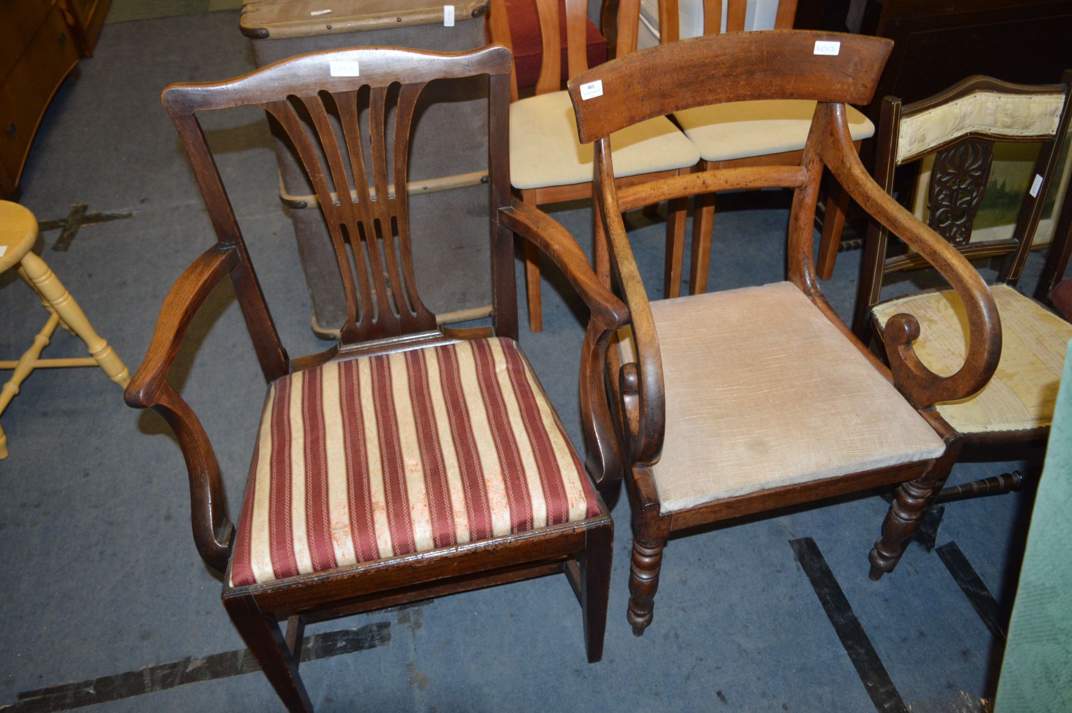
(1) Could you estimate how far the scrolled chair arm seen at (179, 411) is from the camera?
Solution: 1.30 m
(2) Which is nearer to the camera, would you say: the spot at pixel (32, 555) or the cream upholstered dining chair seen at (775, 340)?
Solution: the cream upholstered dining chair seen at (775, 340)
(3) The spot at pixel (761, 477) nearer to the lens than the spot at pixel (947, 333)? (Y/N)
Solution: Y
